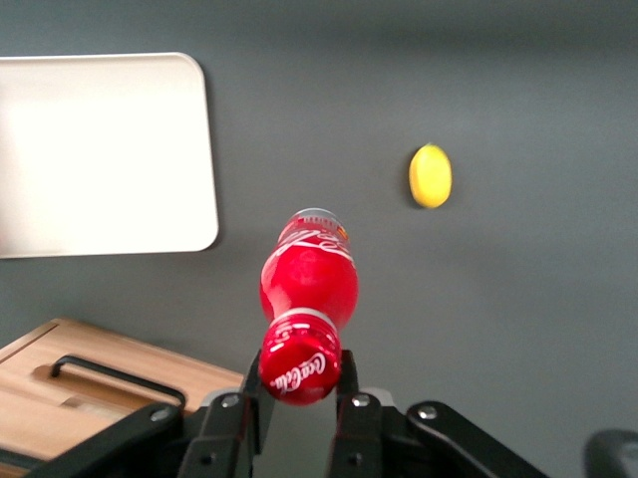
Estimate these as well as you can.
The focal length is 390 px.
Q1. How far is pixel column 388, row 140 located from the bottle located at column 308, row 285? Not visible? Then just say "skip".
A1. 0.417 m

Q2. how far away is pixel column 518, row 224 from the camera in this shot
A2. 0.571 m

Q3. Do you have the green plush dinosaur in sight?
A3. no

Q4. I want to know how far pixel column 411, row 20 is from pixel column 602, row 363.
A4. 0.619 m

